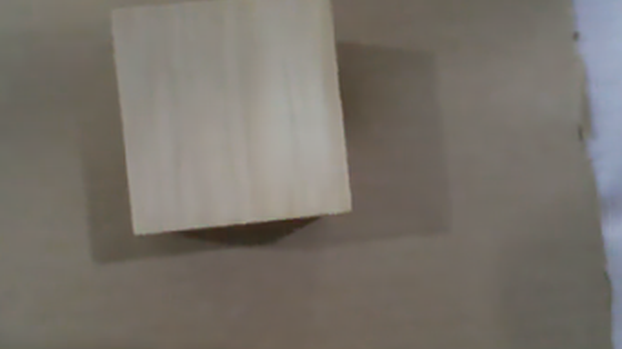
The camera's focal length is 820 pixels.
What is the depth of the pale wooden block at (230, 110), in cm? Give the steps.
Physical span ≈ 6.0 cm
Edge pixels: (219, 0), (242, 222)
Span in the image = √((242 - 219)² + (222 - 0)²) = 223 px
Depth = focal length · physical span / span in the image = 820 · 6.0 / 223 = 22.1 cm
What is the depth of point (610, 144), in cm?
28.7
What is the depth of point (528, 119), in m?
0.28
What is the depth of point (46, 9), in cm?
27.7
